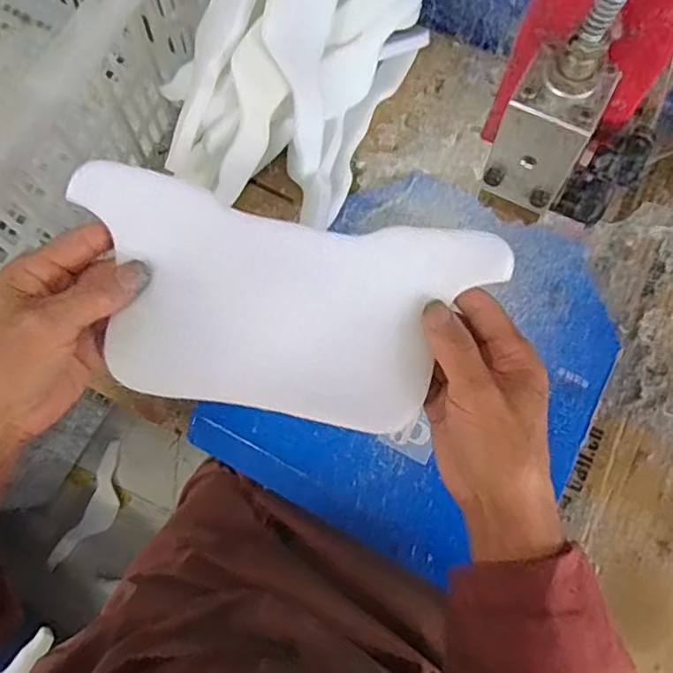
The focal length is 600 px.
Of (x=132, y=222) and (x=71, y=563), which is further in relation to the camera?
(x=71, y=563)

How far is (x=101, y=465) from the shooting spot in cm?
108.6

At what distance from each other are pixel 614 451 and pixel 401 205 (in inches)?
11.24

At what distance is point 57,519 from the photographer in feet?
3.512

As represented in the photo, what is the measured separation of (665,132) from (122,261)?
1.691 feet

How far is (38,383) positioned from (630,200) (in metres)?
0.531

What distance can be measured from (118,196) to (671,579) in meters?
0.493

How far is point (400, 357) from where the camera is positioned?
35.3cm

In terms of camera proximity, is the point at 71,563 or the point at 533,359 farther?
the point at 71,563

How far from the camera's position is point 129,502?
1081mm

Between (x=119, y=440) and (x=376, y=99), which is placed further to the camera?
(x=119, y=440)

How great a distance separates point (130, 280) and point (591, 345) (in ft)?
1.262

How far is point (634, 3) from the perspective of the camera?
8.46 inches

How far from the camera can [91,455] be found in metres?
1.114

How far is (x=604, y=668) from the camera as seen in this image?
308 millimetres

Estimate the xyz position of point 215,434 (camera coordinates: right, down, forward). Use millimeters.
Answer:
(-101, 82, 507)

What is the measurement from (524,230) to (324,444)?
0.270 metres

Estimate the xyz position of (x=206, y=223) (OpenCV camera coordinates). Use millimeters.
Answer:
(-77, -67, 356)

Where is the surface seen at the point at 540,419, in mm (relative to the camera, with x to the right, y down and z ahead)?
(111, 45, 329)

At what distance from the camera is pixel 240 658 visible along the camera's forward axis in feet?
1.458

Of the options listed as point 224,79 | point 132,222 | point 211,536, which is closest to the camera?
point 132,222

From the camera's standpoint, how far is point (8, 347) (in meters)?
0.308

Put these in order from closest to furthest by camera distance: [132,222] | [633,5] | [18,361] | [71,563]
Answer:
[633,5]
[18,361]
[132,222]
[71,563]
